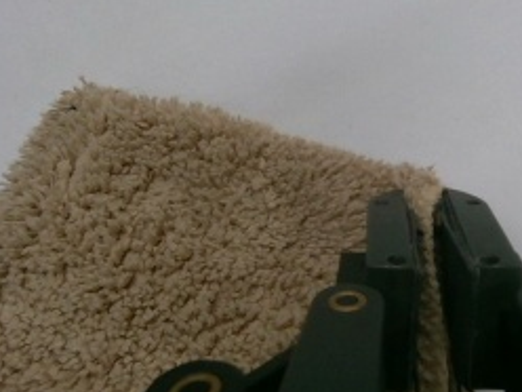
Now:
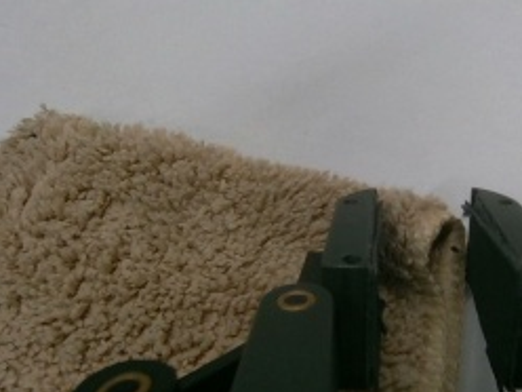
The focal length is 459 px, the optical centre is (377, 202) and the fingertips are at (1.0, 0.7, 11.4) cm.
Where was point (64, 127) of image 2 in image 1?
[102, 99]
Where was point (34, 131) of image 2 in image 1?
[74, 104]
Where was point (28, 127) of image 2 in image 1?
[68, 99]
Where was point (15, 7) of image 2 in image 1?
out of view
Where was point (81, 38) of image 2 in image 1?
[123, 17]
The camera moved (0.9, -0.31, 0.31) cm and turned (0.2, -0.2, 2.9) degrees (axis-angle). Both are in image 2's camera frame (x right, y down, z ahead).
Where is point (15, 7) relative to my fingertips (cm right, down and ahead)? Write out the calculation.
Match in image 1: out of view, so can't triangulate
Depth ≈ 17.4 cm
Right of the camera ≈ -13.9 cm
Down from the camera ≈ -7.5 cm
From the fingertips = (right, down, depth) - fingertips = (-13.9, -7.5, 17.4) - (1.0, 0.7, 11.4) = (-14.9, -8.2, 6.0) cm
Between the fingers? no
